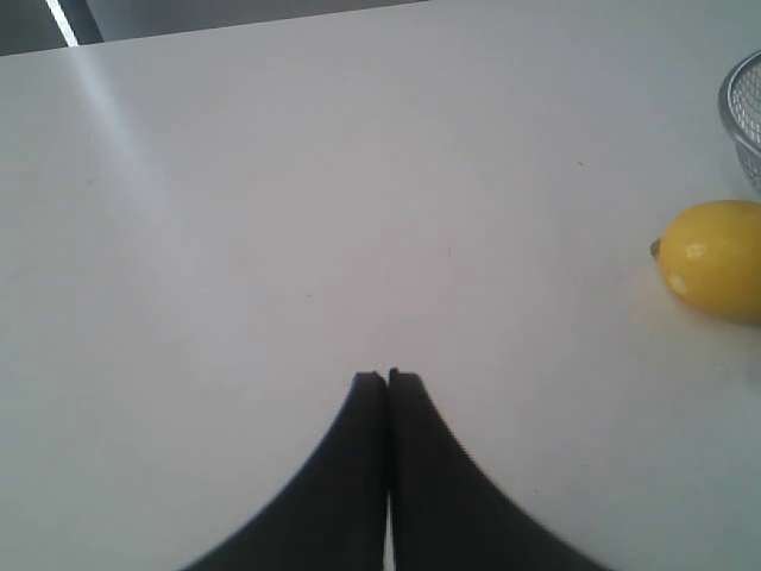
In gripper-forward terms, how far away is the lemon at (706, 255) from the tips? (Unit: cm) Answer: It's 14.6 cm.
